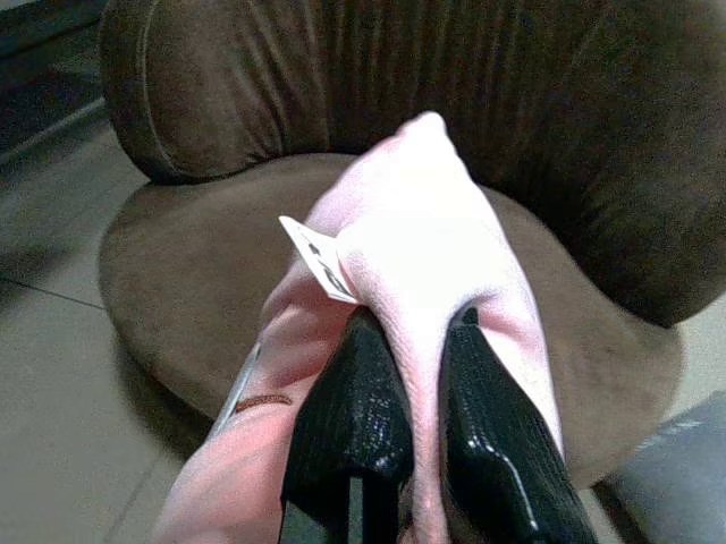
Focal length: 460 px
Q1. farther from camera: the spot at 423,294 than the spot at 247,147?
A1. Nope.

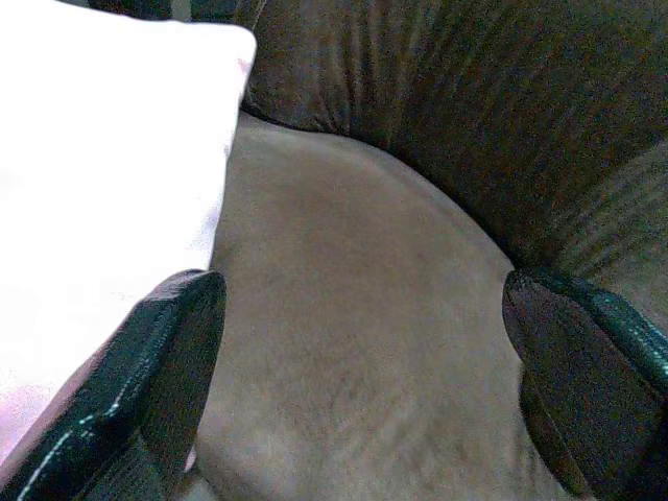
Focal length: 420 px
Q2. farther from camera: the seat at 344,314 than the pillow at 105,167?
A2. Yep.

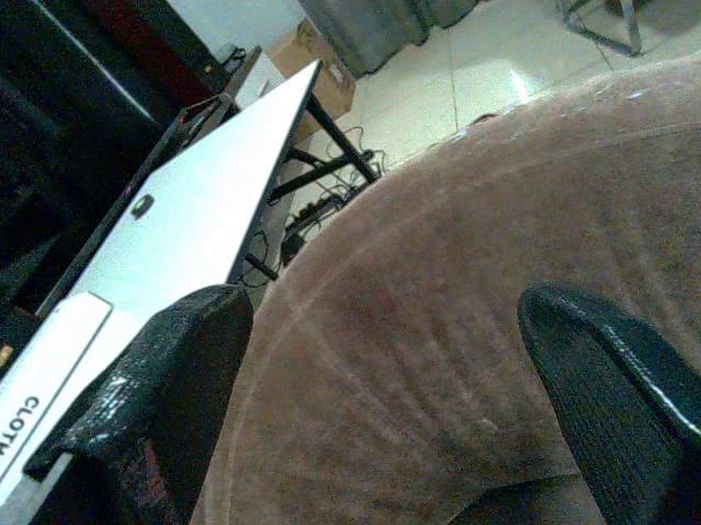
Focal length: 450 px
Q3. farther from camera: the spot at 422,307 than the spot at 105,316?
A3. Nope.

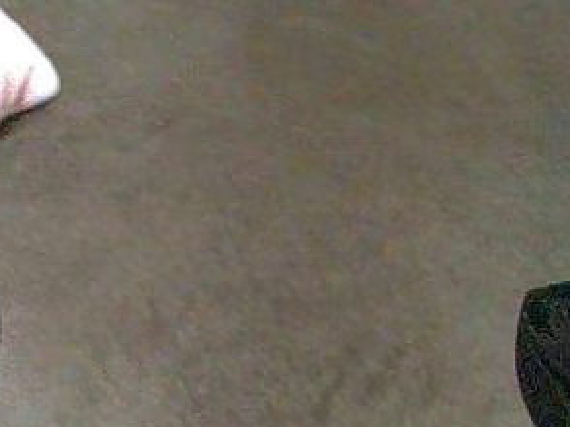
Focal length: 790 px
Q4. farther from camera: the spot at 459,59 than the spot at 88,75?
A4. Yep.

